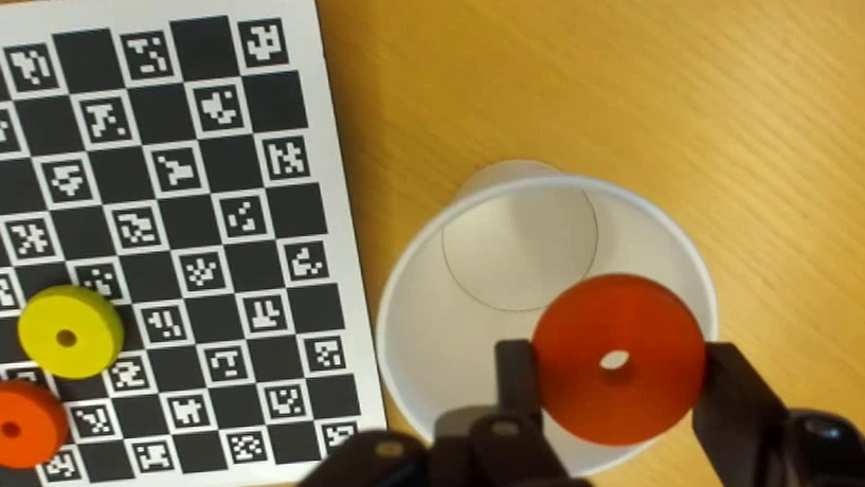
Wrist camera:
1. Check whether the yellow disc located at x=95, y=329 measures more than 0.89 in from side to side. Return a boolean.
true
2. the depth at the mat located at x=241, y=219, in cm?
28.8 cm
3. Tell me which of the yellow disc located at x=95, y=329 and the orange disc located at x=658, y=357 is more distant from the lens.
the yellow disc
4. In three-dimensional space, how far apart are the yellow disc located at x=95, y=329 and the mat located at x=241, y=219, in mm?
70 mm
